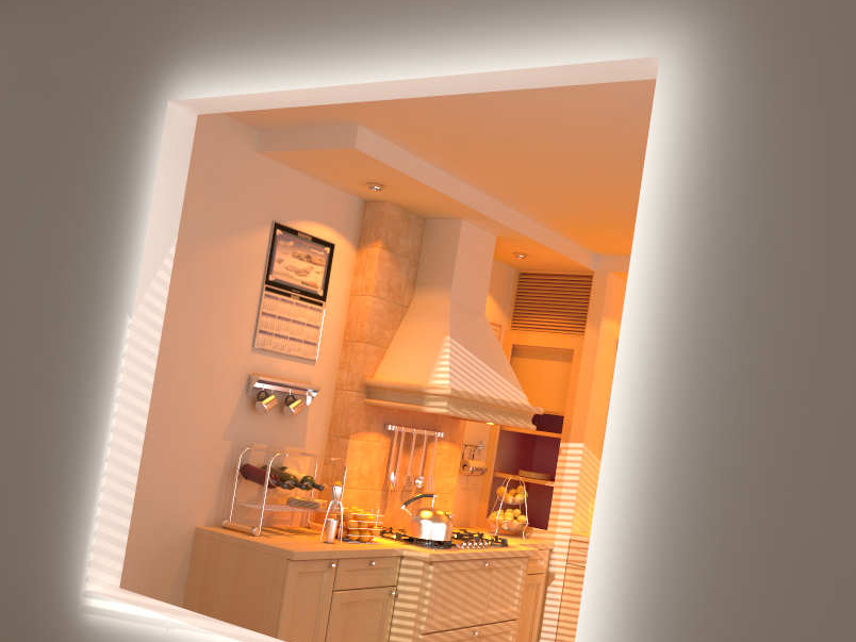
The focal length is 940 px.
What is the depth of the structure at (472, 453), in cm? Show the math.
Edges: (479, 440), (479, 475)
Physical size ~ 21.9 cm
Apparent size = 475 - 440 = 35 px
Distance = focal length * physical size / apparent size = 940 * 21.9 / 35 = 588.2 cm
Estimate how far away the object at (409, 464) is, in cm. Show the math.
Edges: (413, 433), (408, 488)
Physical size ~ 30.5 cm
Apparent size = sqrt((413 - 408)**2 + (488 - 433)**2) = 55 px
Distance = focal length * physical size / apparent size = 940 * 30.5 / 55 = 521.3 cm
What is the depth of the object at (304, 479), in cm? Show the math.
Edges: (275, 469), (324, 487)
Physical size ~ 25.2 cm
Apparent size = sqrt((324 - 275)**2 + (487 - 469)**2) = 52 px
Distance = focal length * physical size / apparent size = 940 * 25.2 / 52 = 455.5 cm
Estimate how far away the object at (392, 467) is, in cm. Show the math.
Edges: (395, 430), (391, 489)
Physical size ~ 31.7 cm
Apparent size = sqrt((395 - 391)**2 + (489 - 430)**2) = 59 px
Distance = focal length * physical size / apparent size = 940 * 31.7 / 59 = 505.1 cm
